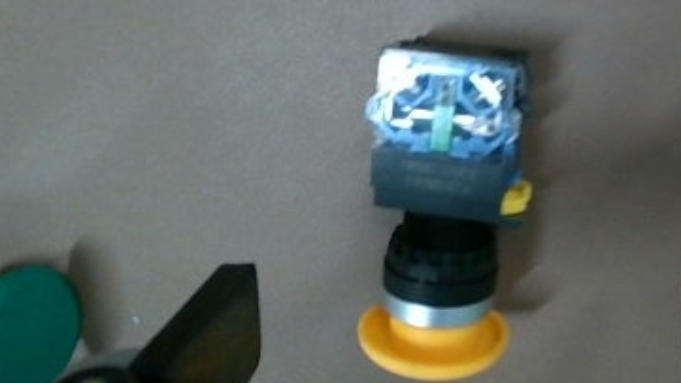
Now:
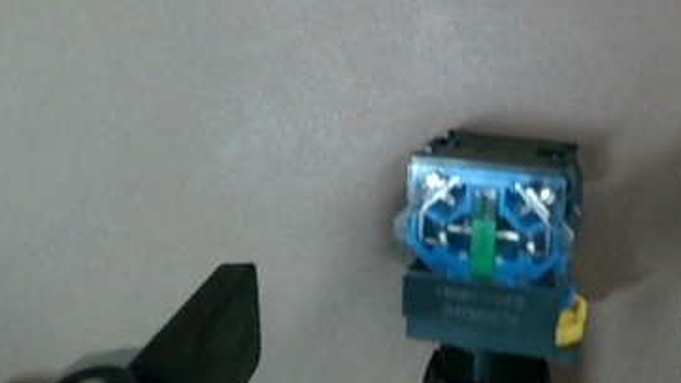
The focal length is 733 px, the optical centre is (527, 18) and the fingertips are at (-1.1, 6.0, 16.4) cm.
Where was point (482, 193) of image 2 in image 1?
[443, 82]
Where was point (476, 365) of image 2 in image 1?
[434, 229]
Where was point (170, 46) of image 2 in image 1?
out of view
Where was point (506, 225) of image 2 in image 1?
[463, 109]
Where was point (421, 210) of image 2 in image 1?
[390, 96]
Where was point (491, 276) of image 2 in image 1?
[448, 152]
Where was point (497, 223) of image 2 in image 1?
[455, 108]
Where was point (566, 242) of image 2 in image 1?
[514, 124]
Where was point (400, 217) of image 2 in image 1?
[371, 101]
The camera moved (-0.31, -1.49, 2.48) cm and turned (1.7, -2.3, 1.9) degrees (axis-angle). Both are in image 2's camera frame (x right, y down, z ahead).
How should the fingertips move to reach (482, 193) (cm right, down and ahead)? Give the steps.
Same point in image 1: (443, 82)
Lens distortion: small
Without the rotation = (443, 82) rotated by (-1.7, 2.3, -1.9) degrees = (475, 106)
Disparity in y = 106 - 193 = -87 px
Pixels from centre = 106 - 18 = 88 px
Depth = (focal length * move down - pixels from centre * move ahead) / disparity = (733 * (-1.49) - 88 * 2.48) / (-87) = (-1092.17 - 218.24) / (-87) = -1310.41 / (-87) = 15.1 cm
Right of the camera = (x - centre x) * depth / focal length = (482 - 527) * 15.1 / 733 = -0.9 cm
Down from the camera = (y - centre y) * depth / focal length = (193 - 18) * 15.1 / 733 = 3.6 cm
From the fingertips = (right, down, depth) - fingertips = (-0.9, 3.6, 15.1) - (-1.1, 6.0, 16.4) = (0.2, -2.4, -1.3) cm
Between the fingers? no
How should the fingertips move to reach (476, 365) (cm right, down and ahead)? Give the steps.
Same point in image 1: (434, 229)
Lens distortion: small
Without the rotation = (434, 229) rotated by (-1.7, 2.3, -1.9) degrees = (470, 254)
Disparity in y = 254 - 365 = -111 px
Pixels from centre = 254 - 18 = 236 px
Depth = (focal length * move down - pixels from centre * move ahead) / disparity = (733 * (-1.49) - 236 * 2.48) / (-111) = (-1092.17 - 585.28) / (-111) = -1677.45 / (-111) = 15.1 cm
Right of the camera = (x - centre x) * depth / focal length = (476 - 527) * 15.1 / 733 = -1.1 cm
Down from the camera = (y - centre y) * depth / focal length = (365 - 18) * 15.1 / 733 = 7.1 cm
From the fingertips = (right, down, depth) - fingertips = (-1.1, 7.1, 15.1) - (-1.1, 6.0, 16.4) = (0.0, 1.1, -1.3) cm
Between the fingers? maybe
